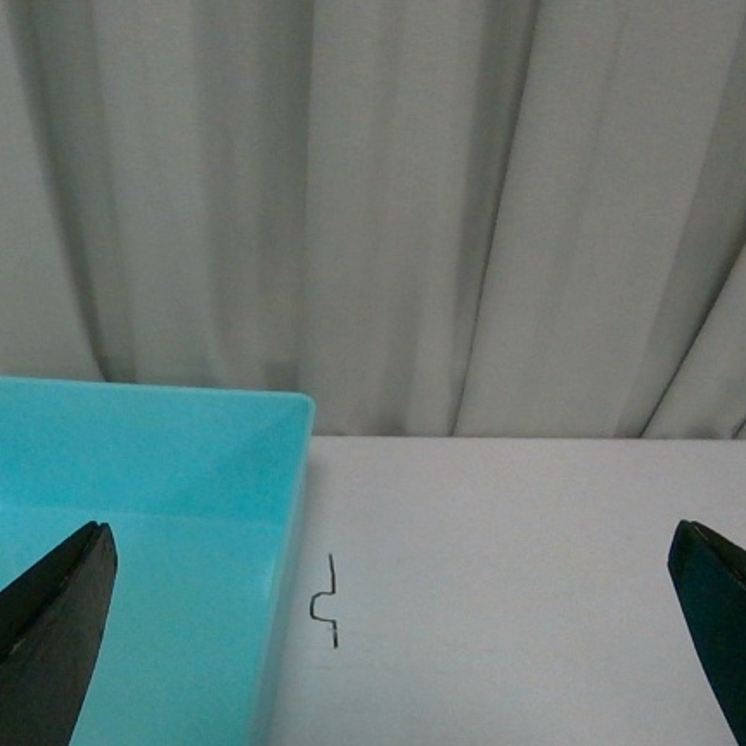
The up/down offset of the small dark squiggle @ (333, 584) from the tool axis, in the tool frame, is 25.1 cm down.
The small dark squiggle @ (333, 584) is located 34.0 cm from the end effector's fingertips.
